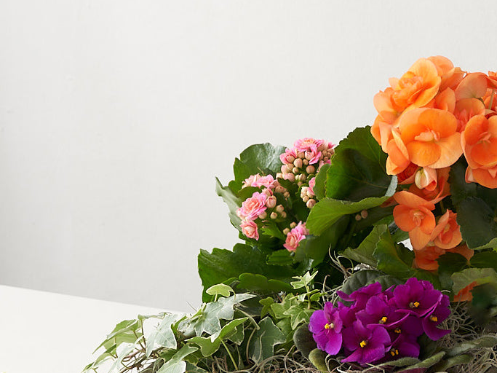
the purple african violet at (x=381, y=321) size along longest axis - 0.107 m
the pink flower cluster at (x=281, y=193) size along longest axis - 0.103 m
